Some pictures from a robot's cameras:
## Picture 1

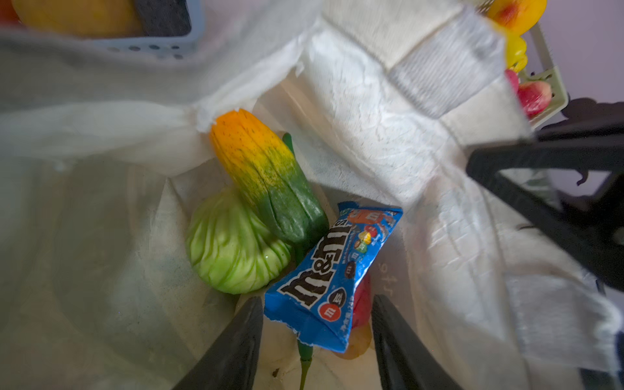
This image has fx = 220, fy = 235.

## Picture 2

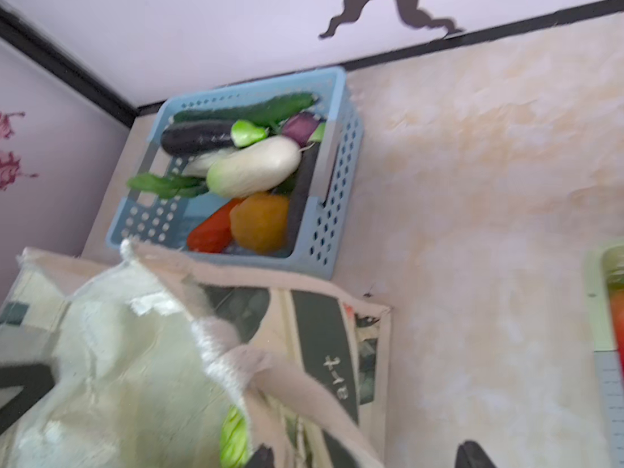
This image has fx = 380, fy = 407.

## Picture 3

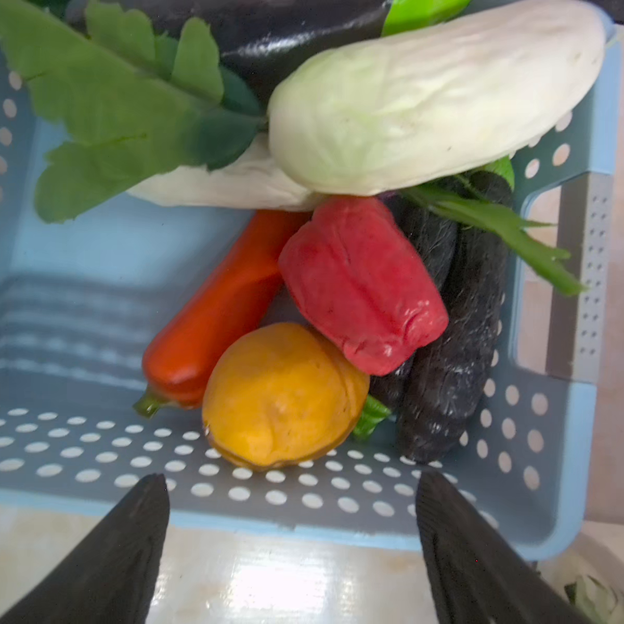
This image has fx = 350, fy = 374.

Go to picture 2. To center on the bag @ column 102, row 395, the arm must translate left.
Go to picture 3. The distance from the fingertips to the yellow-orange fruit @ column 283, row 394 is 5 cm.
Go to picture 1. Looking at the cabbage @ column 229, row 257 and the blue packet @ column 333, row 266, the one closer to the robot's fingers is the blue packet.
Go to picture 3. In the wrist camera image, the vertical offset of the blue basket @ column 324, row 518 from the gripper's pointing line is 4 cm down.
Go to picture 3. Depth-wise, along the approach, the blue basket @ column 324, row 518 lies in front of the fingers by 2 cm.
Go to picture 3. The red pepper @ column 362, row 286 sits 8 cm from the gripper's fingertips.
